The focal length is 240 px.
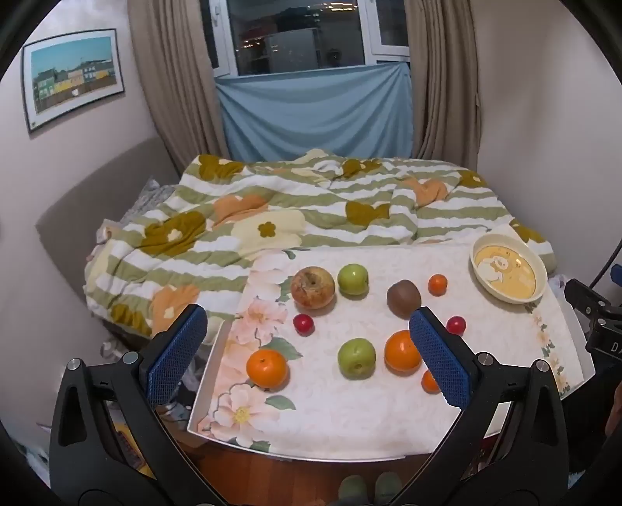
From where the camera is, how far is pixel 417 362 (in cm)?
26.5

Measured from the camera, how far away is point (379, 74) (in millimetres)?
1236

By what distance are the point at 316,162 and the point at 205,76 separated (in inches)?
35.10

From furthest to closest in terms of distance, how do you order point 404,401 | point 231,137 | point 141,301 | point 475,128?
point 231,137 → point 475,128 → point 141,301 → point 404,401

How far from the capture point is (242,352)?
34.1cm

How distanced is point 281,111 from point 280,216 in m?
0.95

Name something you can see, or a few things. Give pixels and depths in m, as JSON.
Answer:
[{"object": "kiwi", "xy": [403, 298], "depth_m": 0.349}, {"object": "green apple", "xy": [353, 279], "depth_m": 0.386}, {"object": "russet apple", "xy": [313, 287], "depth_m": 0.369}, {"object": "small orange", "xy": [437, 284], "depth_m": 0.369}, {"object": "red plum", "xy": [303, 324], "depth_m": 0.354}]

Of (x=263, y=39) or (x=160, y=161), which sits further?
(x=160, y=161)

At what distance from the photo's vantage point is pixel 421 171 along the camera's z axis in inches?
46.09

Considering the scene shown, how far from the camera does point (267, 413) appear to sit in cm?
26.1

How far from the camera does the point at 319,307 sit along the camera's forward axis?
0.38 m

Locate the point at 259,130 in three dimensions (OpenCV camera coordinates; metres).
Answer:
(-0.352, -0.756, 1.537)

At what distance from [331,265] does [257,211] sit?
580mm

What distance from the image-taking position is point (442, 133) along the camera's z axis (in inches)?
50.03

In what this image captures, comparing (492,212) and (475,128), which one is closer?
(492,212)

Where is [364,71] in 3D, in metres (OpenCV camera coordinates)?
(0.350, -1.069, 1.232)

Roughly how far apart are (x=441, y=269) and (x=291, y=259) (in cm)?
31.1

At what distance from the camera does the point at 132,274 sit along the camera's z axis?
73.6cm
